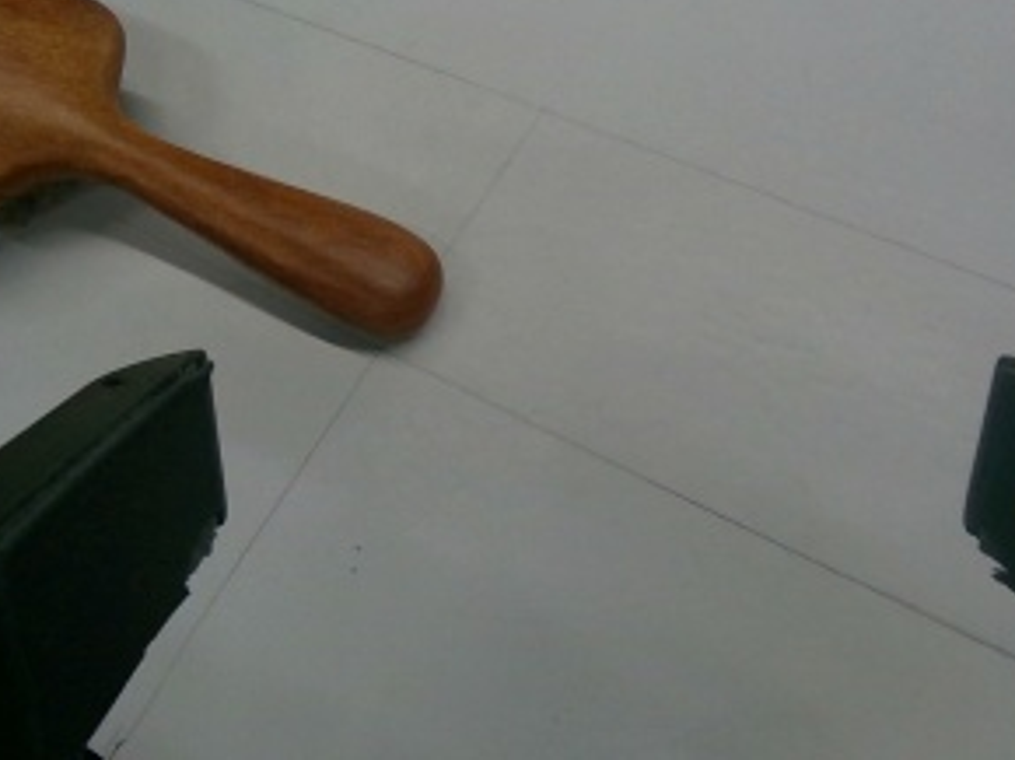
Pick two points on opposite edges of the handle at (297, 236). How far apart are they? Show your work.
Real size ≈ 9.8 cm
Opposite edges: (103, 140), (432, 304)
Size in pixels = √((432 - 103)² + (304 - 140)²) = 368 px
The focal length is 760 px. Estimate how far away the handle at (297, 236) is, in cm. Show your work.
Depth = focal length · real size / size in pixels = 760 · 9.8 / 368 = 20.2 cm
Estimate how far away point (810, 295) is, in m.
0.207
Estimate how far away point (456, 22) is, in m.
0.256
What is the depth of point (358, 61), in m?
0.250
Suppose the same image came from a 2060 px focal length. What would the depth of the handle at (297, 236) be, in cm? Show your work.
Depth = focal length · real size / size in pixels = 2060 · 9.8 / 368 = 54.9 cm
